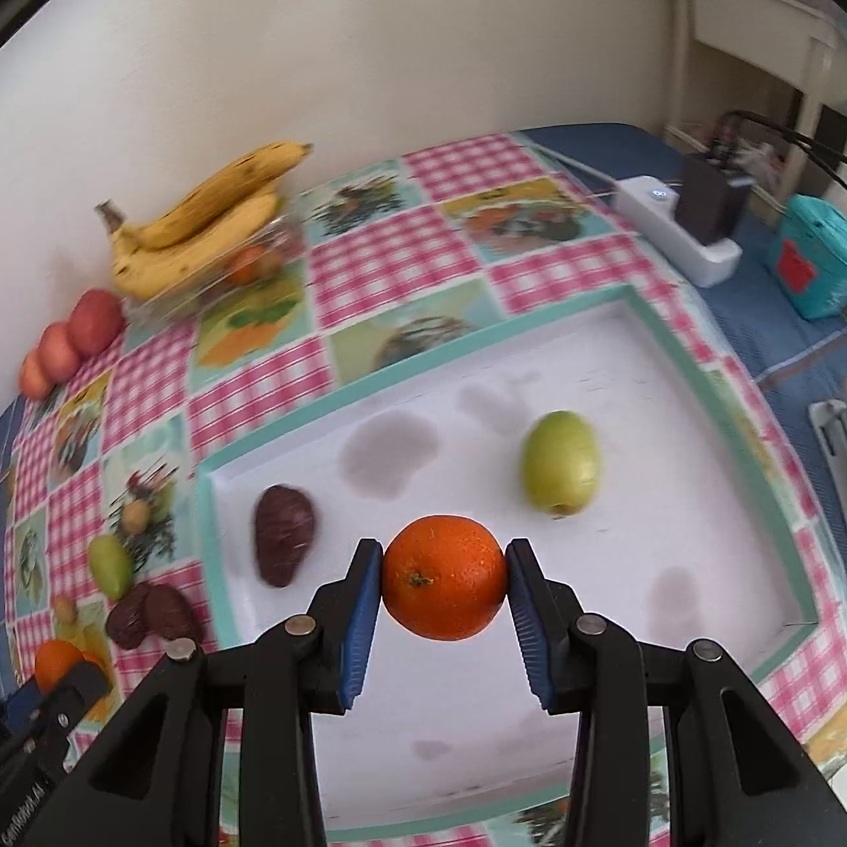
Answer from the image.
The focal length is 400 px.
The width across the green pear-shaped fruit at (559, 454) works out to four centimetres.
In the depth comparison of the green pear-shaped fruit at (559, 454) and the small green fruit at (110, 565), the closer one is the green pear-shaped fruit.
